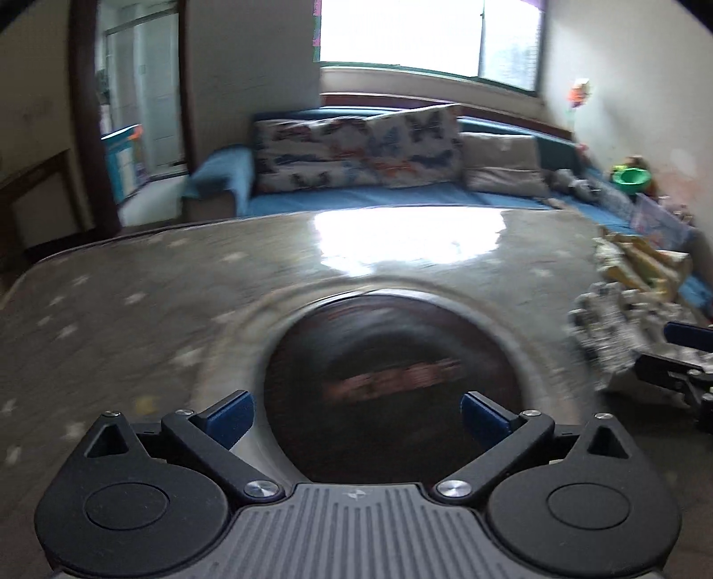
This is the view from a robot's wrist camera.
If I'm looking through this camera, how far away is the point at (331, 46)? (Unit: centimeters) ~201.3 cm
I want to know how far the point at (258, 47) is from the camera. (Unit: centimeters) ~140.3 cm
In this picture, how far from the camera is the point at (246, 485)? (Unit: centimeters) ~6.3 cm
